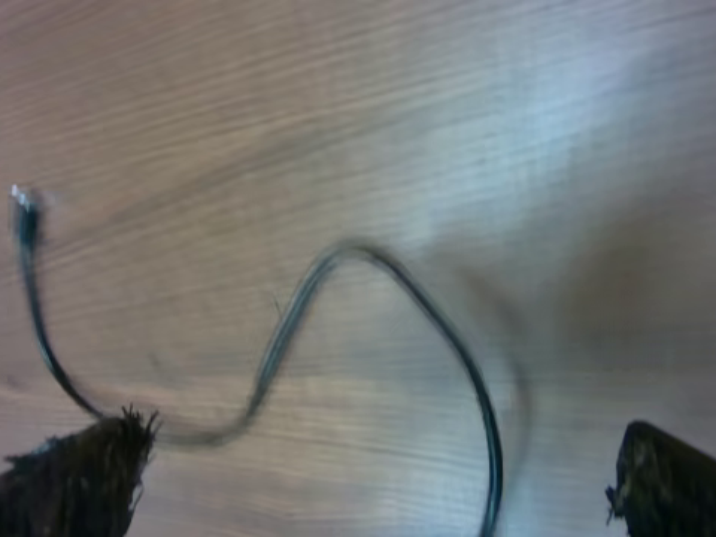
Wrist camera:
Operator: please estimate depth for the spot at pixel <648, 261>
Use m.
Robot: I'd estimate 0.172 meters.
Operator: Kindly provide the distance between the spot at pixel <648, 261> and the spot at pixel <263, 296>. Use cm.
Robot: Around 17.0 centimeters.
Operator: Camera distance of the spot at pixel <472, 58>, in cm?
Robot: 18.4 centimeters or so.
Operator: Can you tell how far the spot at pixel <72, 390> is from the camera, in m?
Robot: 0.316 meters from the camera.
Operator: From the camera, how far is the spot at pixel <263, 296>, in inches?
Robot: About 9.6 inches from the camera.
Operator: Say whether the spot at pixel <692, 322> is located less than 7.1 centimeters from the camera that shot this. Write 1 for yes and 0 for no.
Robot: 0
